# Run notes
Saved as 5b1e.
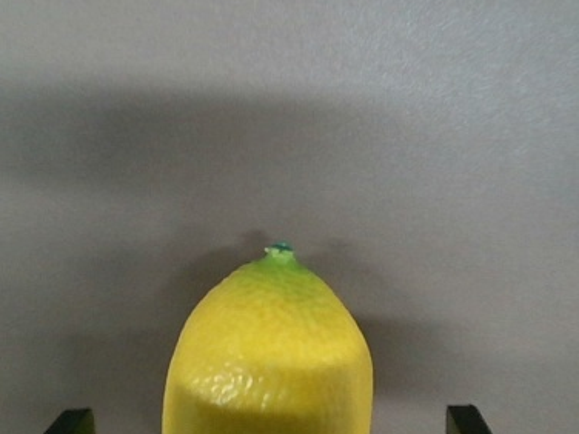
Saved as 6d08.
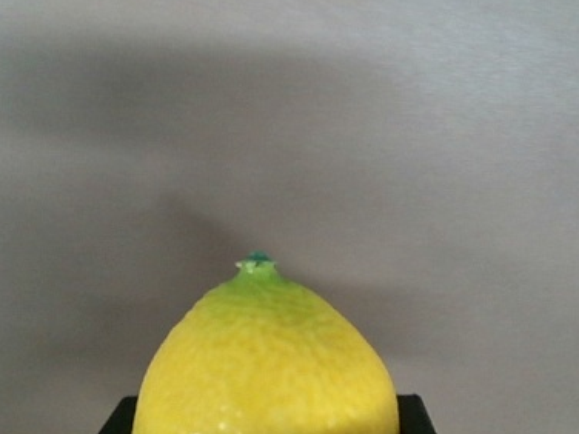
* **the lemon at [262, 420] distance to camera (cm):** 11.5
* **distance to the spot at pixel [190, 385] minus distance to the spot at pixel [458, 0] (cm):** -6.2
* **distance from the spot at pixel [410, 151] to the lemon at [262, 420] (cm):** 11.2
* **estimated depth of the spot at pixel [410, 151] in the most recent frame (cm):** 19.7
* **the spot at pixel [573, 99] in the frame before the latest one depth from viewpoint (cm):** 19.2
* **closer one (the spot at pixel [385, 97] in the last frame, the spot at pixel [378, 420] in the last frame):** spot at pixel [378, 420] in the last frame
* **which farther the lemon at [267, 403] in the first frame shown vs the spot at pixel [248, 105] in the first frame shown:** spot at pixel [248, 105] in the first frame shown
